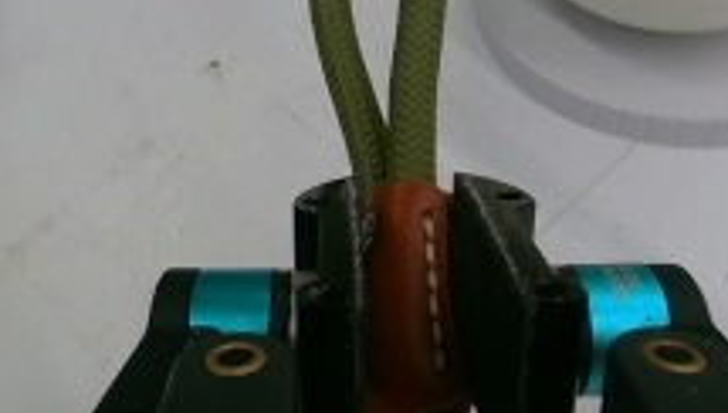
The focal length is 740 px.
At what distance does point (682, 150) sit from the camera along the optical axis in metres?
0.272

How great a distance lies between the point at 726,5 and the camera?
241 mm

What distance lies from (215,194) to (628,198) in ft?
0.513

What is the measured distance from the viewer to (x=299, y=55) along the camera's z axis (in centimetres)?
32.9

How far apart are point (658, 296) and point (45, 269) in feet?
0.856

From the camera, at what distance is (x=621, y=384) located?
70 millimetres

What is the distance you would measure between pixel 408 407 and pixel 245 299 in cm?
2.7

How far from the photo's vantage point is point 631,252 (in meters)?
0.254

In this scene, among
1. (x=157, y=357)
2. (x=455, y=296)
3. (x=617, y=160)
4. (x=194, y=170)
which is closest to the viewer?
(x=157, y=357)

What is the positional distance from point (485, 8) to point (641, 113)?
81 mm

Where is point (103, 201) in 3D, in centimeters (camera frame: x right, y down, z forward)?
(-10.9, -0.2, 30.3)

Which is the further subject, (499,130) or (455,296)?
(499,130)

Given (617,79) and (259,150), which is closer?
(617,79)

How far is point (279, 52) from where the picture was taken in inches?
13.08

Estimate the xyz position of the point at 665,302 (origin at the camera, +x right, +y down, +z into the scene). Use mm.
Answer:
(33, 11, 82)

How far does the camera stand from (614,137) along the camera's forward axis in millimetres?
280

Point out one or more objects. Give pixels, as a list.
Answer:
- key strap (391, 96)

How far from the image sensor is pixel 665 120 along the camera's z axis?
26.6 centimetres
